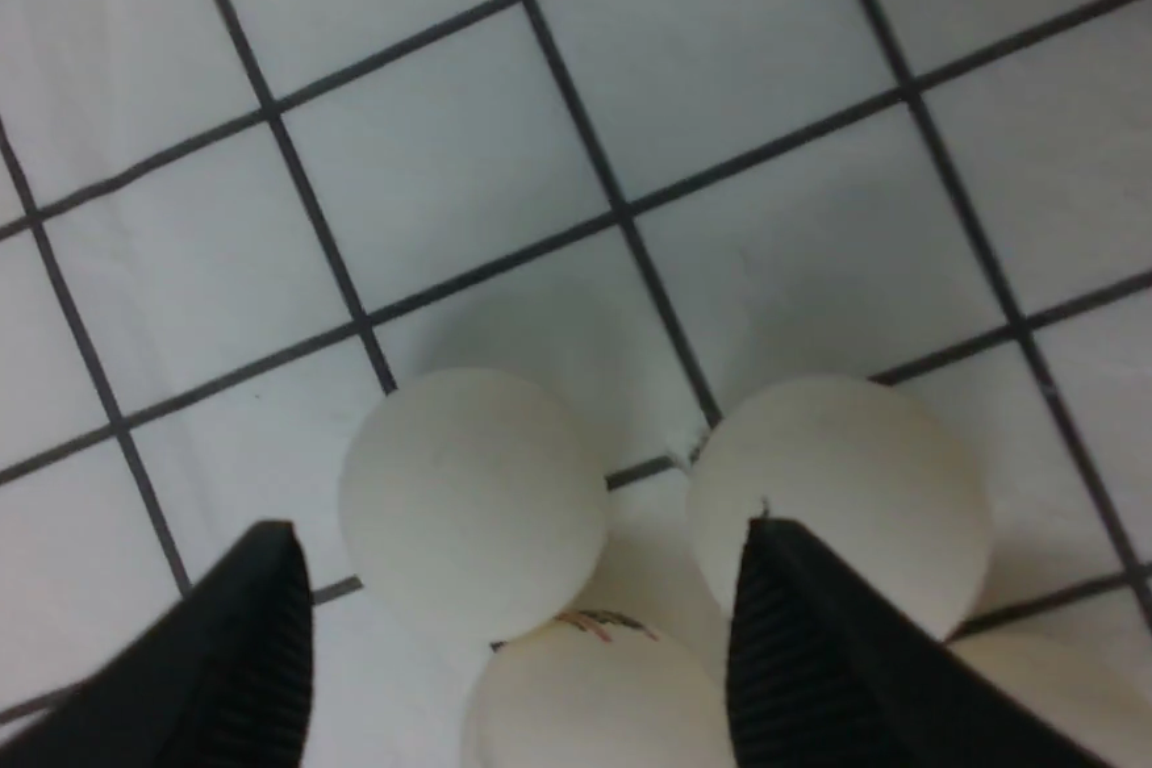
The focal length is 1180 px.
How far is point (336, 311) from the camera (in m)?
0.197
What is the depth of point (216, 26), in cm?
20.0
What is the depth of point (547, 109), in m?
0.192
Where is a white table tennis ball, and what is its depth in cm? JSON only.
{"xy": [831, 450], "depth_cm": 16.2}
